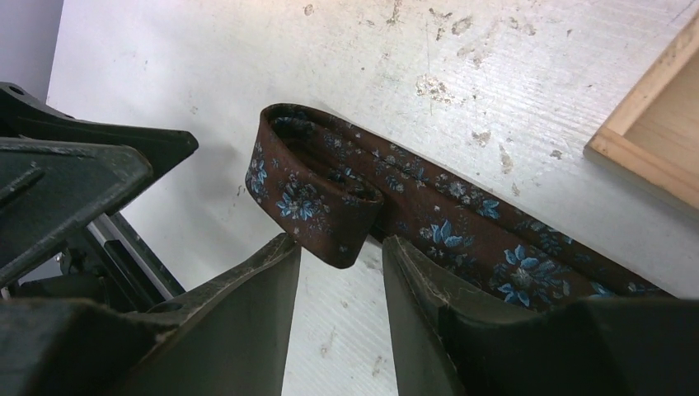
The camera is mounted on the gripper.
Q1. Where along the depth axis is the spot at (311, 323), counting from the camera? Tell me briefly.
A1. Around 23.0 cm.

Q2. Where along the depth axis is the spot at (223, 124), counting from the camera? Tell me briefly.
A2. Around 26.9 cm.

Q3. Where along the depth axis is the spot at (362, 318), counting from the camera? Tell me briefly.
A3. Around 20.9 cm.

